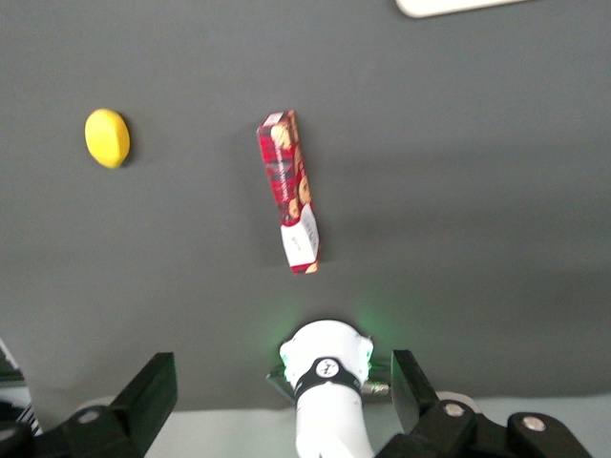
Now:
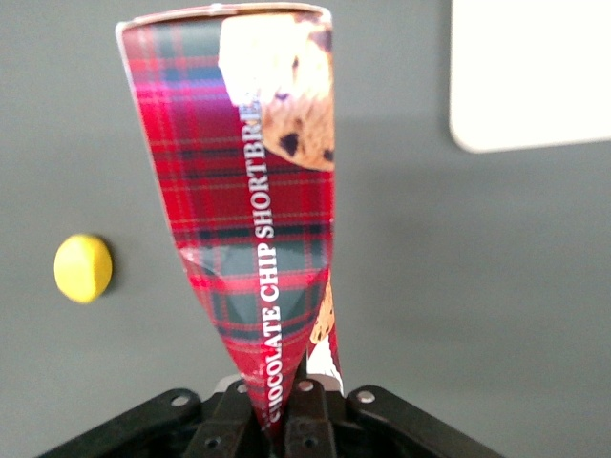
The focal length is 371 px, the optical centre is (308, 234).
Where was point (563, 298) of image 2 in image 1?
[472, 155]
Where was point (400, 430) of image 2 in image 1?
on the gripper
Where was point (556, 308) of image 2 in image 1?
[467, 164]
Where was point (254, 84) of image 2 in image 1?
out of view
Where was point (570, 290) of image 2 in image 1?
[477, 148]
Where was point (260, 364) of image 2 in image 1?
moved
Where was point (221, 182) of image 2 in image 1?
moved
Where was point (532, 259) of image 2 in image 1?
[446, 123]
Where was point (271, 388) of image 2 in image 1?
moved
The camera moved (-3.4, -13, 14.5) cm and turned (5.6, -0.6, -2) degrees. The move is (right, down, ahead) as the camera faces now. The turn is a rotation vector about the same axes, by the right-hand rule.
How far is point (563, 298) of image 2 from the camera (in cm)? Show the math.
Same point in image 1: (472, 155)
Lens distortion: small
Corrected for the turn = (472, 155) rotated by (-5.6, 0.6, 2) degrees = (476, 198)
Disparity in y = 198 - 298 = -100 px
Pixels from centre = 198 - 234 = -36 px
Depth = (focal length · move down - pixels from centre · move ahead) / disparity = (371 · (-13) - (-36) · 14.5) / (-100) = (-4823 - (-522)) / (-100) = -4301 / (-100) = 43.0 cm
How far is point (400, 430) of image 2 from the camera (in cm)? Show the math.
Same point in image 1: it moves with the camera, so can't triangulate
Depth ≈ 9.3 cm
